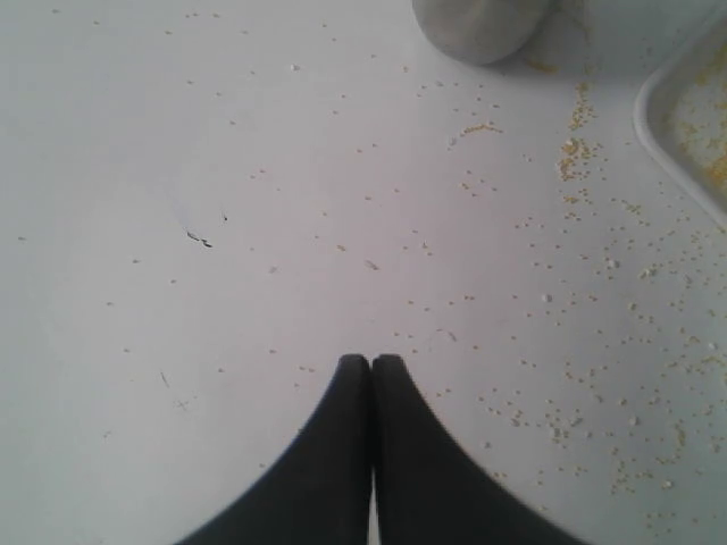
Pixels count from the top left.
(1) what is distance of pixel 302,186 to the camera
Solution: That's 294 mm.
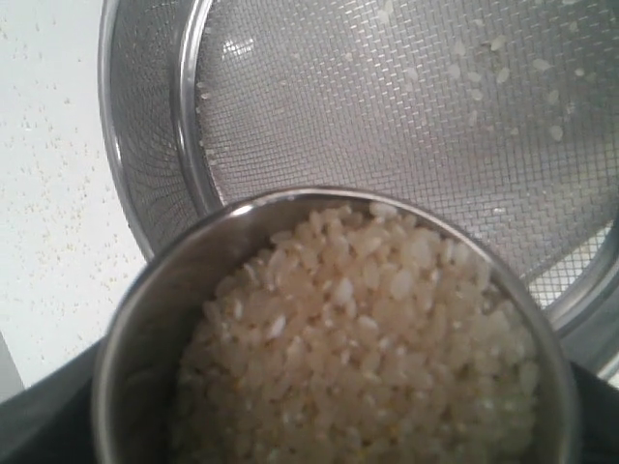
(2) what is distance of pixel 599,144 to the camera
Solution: That's 146 mm.
